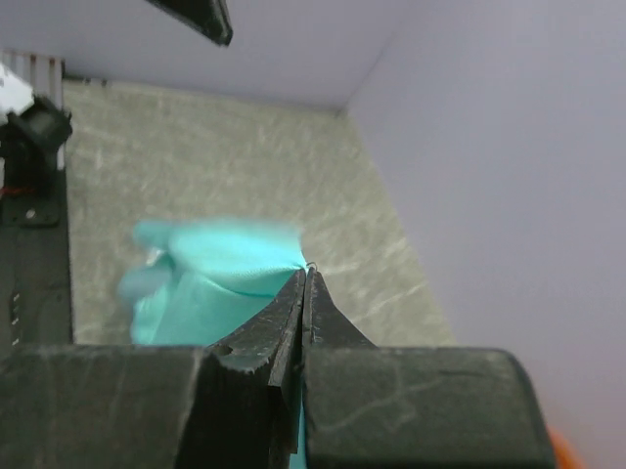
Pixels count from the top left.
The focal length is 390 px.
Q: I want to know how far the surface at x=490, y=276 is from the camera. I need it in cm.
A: It's roughly 77.3 cm from the lens.
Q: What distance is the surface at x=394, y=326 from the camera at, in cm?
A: 79.0 cm.
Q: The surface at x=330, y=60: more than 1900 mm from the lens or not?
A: Nope.
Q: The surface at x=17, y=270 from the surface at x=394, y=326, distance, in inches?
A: Around 25.6 in.
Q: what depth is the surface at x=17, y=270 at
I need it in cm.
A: 54.0 cm.
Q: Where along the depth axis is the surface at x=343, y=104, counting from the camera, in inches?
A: Depth: 44.9 in.
